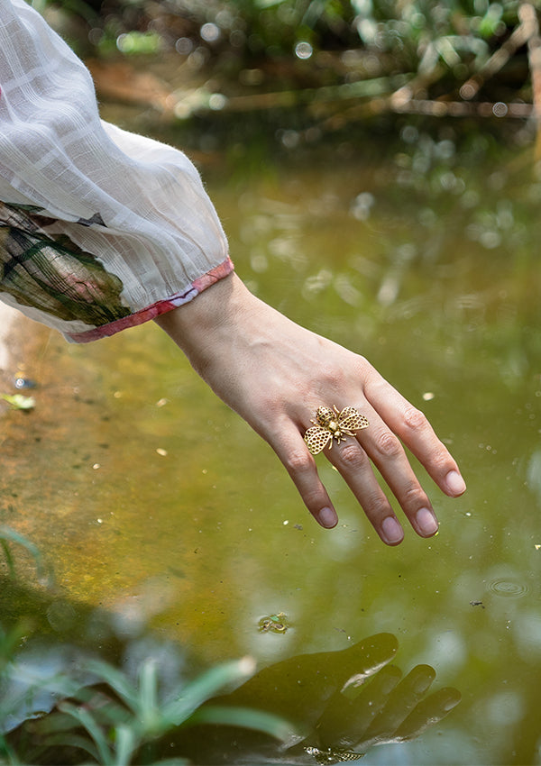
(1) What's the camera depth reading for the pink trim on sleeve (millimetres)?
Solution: Roughly 778 millimetres.
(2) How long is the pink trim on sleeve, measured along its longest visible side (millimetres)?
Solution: around 99 millimetres
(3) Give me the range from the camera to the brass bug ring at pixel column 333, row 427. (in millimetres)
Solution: It's about 767 millimetres away.
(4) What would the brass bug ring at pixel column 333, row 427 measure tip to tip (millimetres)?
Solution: Estimated 36 millimetres.
